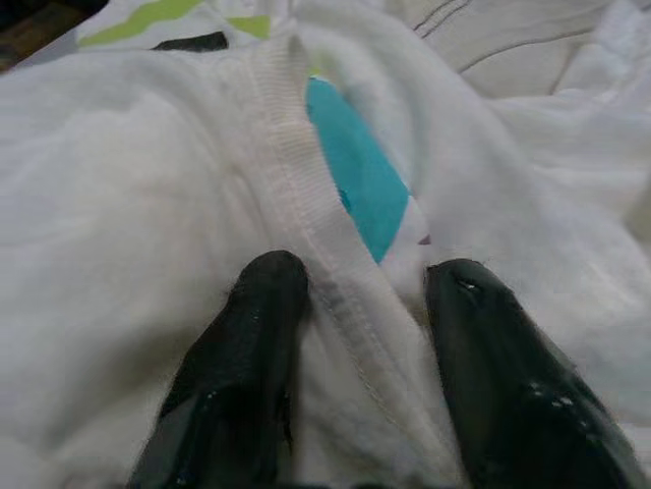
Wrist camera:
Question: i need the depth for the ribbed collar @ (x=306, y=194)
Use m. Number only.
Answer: 0.103

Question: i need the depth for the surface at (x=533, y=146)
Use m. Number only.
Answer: 0.116

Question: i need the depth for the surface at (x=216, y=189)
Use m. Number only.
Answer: 0.106

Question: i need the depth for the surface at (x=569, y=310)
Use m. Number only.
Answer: 0.091

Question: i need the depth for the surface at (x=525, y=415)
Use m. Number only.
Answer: 0.061

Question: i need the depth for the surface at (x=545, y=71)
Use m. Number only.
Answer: 0.133

